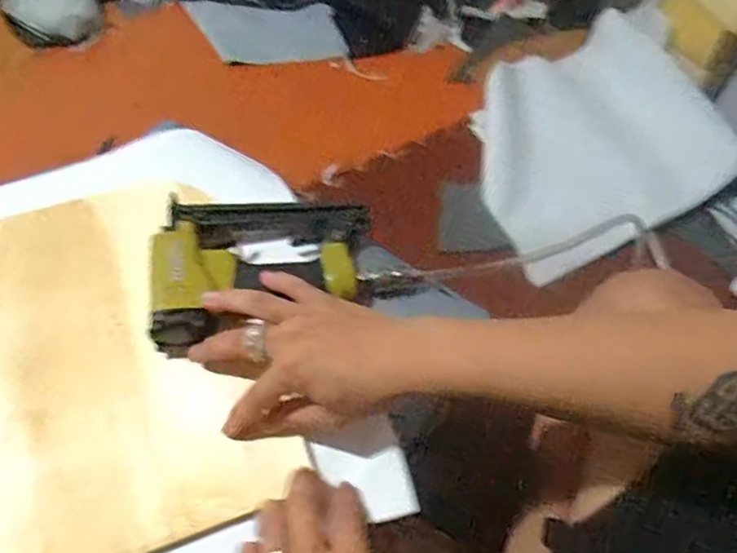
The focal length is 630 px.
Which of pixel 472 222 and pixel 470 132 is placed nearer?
pixel 472 222

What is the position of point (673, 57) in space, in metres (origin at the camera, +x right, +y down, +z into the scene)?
(0.495, -0.355, 1.025)

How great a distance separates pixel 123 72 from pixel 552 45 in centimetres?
73.2

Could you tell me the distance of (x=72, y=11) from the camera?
110.3 cm

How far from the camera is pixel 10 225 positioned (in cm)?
56.2

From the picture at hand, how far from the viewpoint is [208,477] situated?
0.471 metres

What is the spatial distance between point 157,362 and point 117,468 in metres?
0.084

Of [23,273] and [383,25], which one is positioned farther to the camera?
[383,25]

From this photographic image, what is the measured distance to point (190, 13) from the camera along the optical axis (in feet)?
3.466

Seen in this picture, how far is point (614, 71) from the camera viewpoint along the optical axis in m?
1.037

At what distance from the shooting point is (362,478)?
1.542ft

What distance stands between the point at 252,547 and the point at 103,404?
0.556 feet

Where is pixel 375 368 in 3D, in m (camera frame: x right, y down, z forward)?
(0.005, 0.062, 0.427)

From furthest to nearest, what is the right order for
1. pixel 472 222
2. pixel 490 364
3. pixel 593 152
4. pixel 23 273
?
pixel 593 152, pixel 472 222, pixel 23 273, pixel 490 364

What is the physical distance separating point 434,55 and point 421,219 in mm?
307

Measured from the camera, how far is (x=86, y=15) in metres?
1.102

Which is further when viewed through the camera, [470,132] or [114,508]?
[470,132]

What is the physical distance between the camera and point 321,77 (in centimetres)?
105.5

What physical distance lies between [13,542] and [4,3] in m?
0.999

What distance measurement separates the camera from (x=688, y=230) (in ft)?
3.094

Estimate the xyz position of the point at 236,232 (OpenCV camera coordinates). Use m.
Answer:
(-0.116, -0.039, 0.555)

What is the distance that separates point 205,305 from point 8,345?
16.8 centimetres

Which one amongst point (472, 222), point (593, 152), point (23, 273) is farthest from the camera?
point (593, 152)
